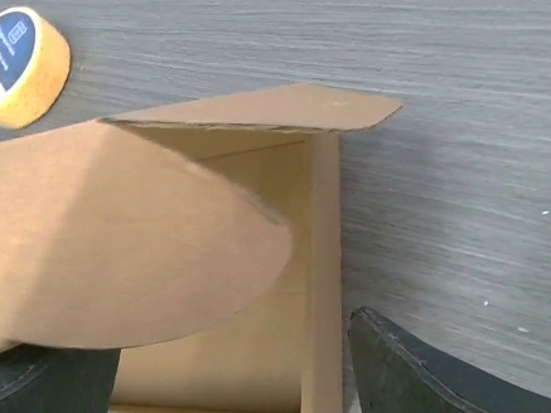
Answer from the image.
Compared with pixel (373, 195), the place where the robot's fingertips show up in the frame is lower.
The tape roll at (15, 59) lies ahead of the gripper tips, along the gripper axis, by 326 millimetres.
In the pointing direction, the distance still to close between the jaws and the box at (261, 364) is 61 millimetres.
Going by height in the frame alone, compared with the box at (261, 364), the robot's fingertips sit higher.
